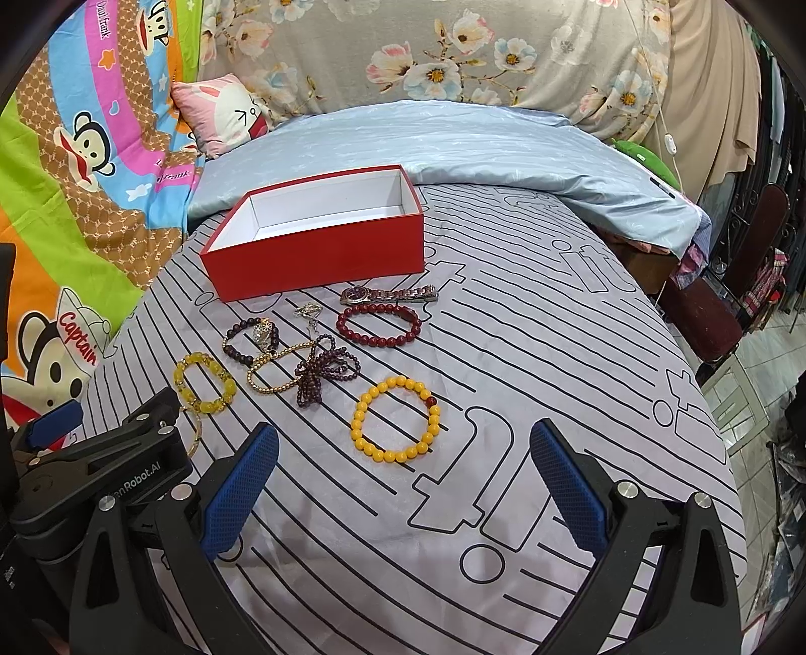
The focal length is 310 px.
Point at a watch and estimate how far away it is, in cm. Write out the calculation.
Location: (353, 294)
Endpoints: (340, 296), (437, 292)
Apparent size = √((437 - 340)² + (296 - 292)²) = 97 px
Actual size ≈ 9.1 cm
Distance from the camera = focal length × actual size / apparent size = 310 × 9.1 / 97 = 29.1 cm
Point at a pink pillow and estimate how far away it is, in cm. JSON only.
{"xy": [225, 117], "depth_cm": 71.3}
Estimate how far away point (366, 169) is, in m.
0.389
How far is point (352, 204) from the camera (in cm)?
42.2
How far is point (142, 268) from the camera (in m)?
0.413
